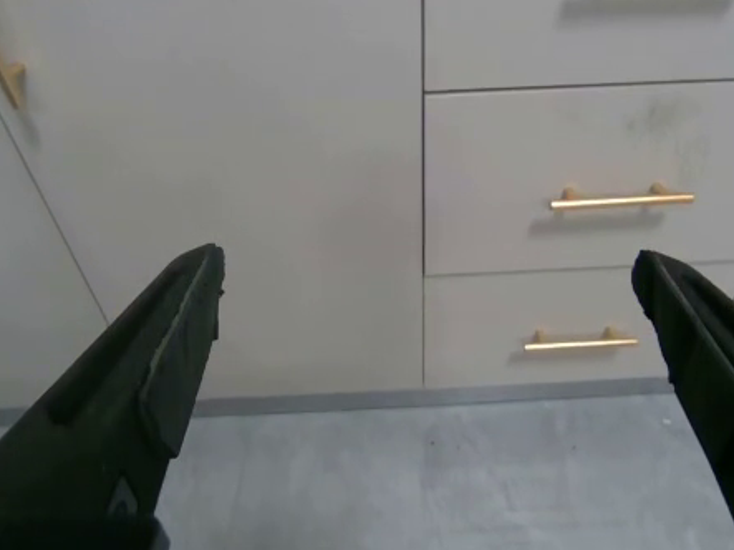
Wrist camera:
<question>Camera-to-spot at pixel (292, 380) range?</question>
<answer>Estimated at 75.6 cm.</answer>
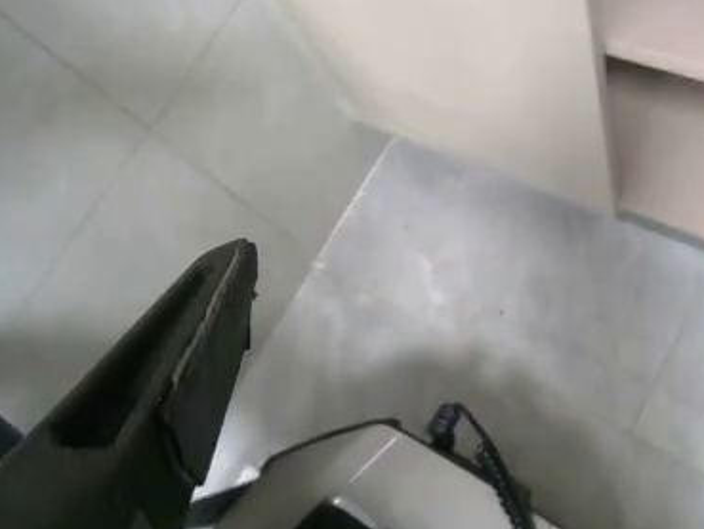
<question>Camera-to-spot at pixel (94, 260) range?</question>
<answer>Estimated at 74.2 cm.</answer>
